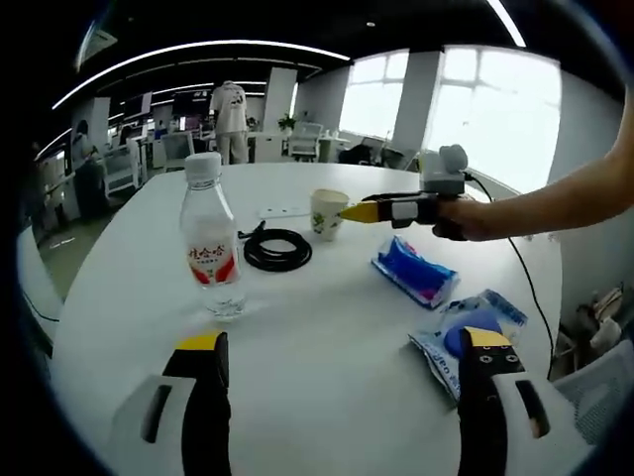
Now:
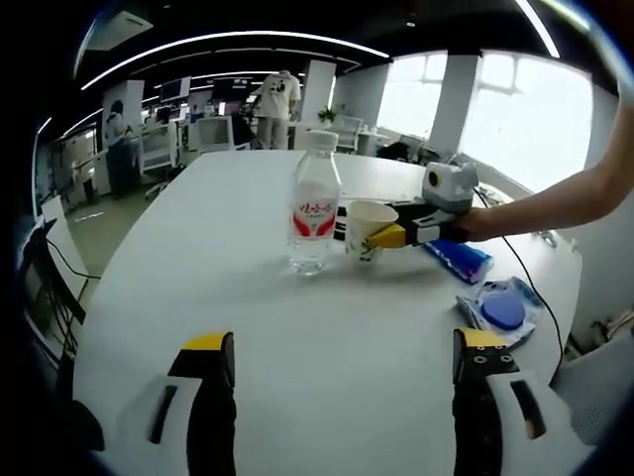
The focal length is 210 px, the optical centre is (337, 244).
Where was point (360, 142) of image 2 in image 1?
[321, 147]
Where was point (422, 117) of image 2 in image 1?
[384, 118]
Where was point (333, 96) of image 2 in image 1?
[295, 103]
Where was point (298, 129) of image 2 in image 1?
[258, 140]
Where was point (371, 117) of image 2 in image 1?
[333, 122]
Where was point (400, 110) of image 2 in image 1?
[362, 112]
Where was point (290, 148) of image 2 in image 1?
[250, 160]
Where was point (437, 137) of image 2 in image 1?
[400, 136]
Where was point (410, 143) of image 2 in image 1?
[373, 144]
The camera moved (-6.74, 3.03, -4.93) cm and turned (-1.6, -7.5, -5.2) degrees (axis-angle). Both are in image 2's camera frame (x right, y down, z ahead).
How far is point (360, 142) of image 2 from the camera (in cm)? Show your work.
In image 1: (321, 147)
Lens distortion: too large to triangulate
Estimated depth: about 320.4 cm
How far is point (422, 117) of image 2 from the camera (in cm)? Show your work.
In image 1: (384, 118)
Lens distortion: too large to triangulate
Estimated depth: about 285.8 cm
